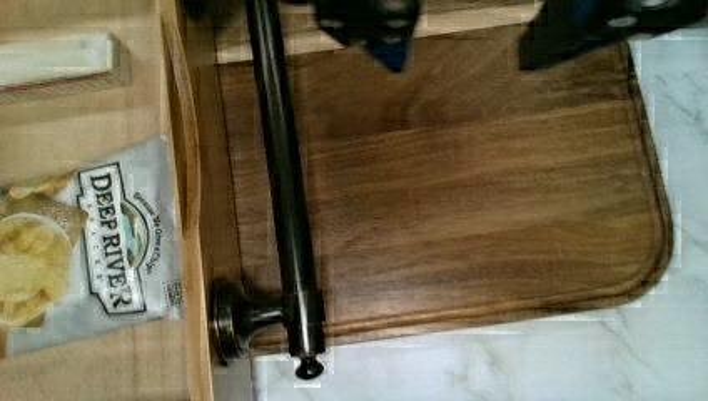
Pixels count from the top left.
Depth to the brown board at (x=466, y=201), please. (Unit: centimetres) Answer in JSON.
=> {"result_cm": 38.1}
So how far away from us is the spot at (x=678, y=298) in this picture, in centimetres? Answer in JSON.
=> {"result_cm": 37.2}
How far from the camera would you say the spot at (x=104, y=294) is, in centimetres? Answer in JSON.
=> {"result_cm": 32.4}
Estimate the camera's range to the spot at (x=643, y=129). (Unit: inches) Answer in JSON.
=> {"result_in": 15.2}
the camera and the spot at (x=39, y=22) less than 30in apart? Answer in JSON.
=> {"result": true}
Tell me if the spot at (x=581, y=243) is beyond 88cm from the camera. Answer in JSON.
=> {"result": false}
